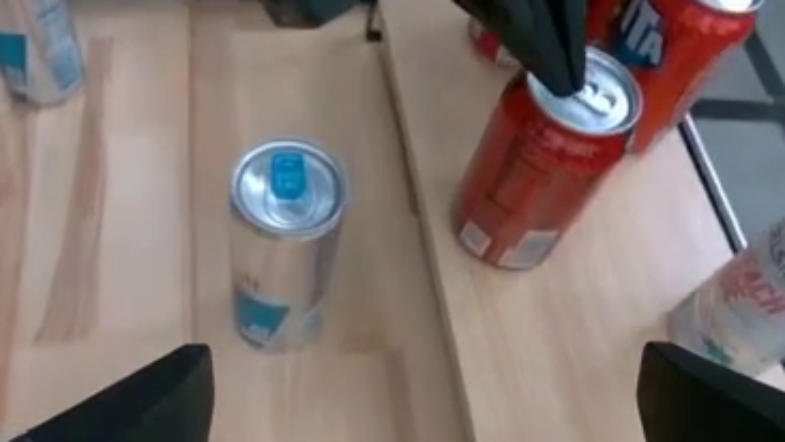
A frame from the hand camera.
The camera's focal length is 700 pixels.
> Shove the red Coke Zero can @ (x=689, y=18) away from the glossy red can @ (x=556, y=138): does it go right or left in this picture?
Right
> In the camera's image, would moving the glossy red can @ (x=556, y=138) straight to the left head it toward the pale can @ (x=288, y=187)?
Yes
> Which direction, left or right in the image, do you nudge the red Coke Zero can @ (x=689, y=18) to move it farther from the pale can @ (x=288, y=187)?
Right
